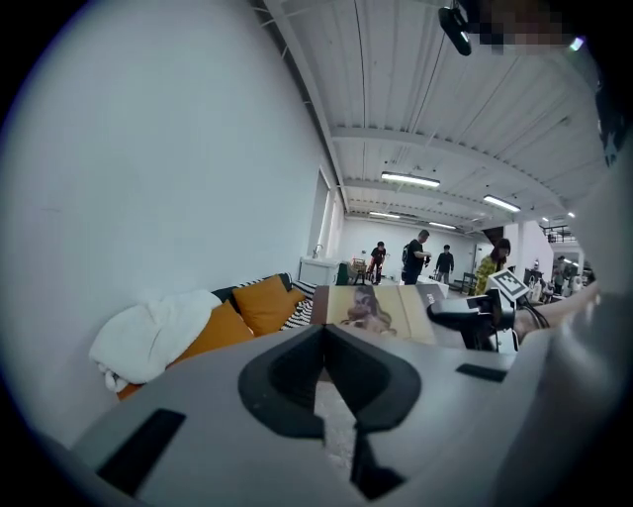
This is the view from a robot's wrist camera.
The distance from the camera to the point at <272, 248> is 54.0 inches.
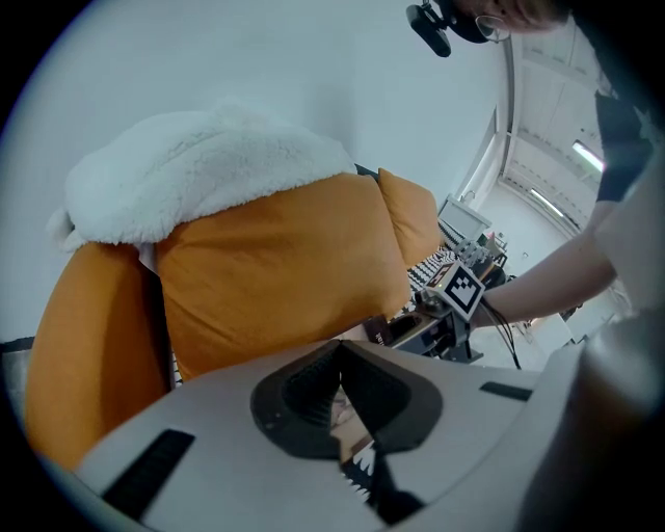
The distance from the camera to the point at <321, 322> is 8.5 inches.
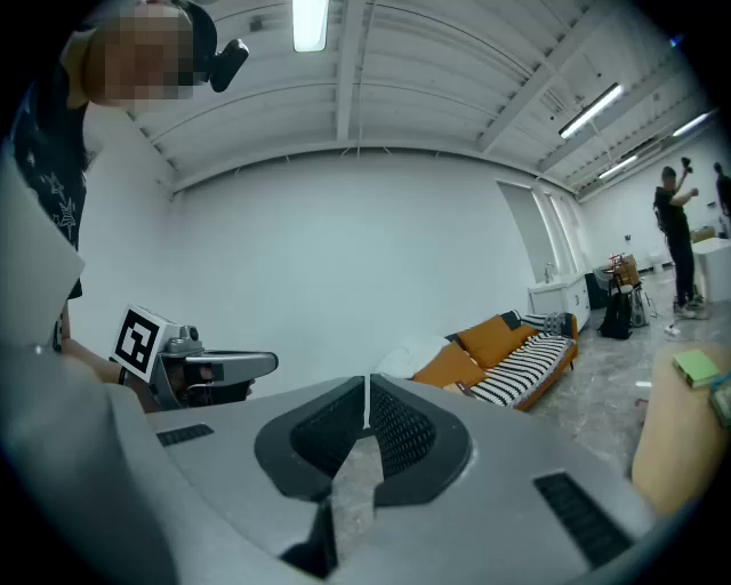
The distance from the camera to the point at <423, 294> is 56.4 inches.
